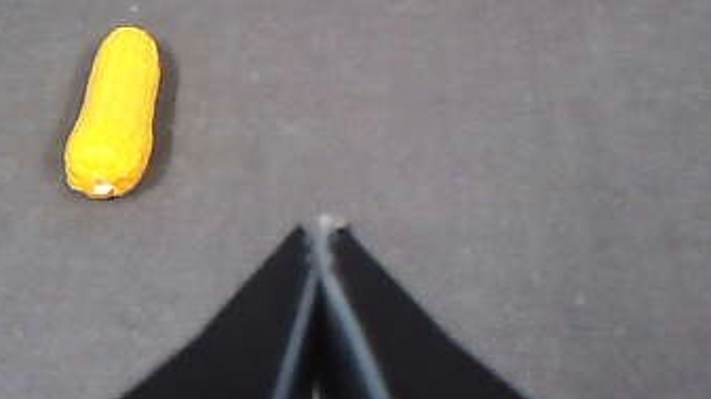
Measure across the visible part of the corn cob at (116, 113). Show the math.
Real size ≈ 4.4 cm
Edge pixels: (81, 105), (157, 122)
Size in the image = √((157 − 81)² + (122 − 105)²) = 78 px
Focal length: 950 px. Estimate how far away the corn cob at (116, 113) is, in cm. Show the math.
Distance from the camera = focal length × real size ÷ size in the image = 950 × 4.4 ÷ 78 = 53.6 cm
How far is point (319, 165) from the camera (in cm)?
56.1
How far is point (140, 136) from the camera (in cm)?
53.3
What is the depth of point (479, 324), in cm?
48.8
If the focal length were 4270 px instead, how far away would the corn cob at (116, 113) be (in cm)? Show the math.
Distance from the camera = focal length × real size ÷ size in the image = 4270 × 4.4 ÷ 78 = 240.9 cm
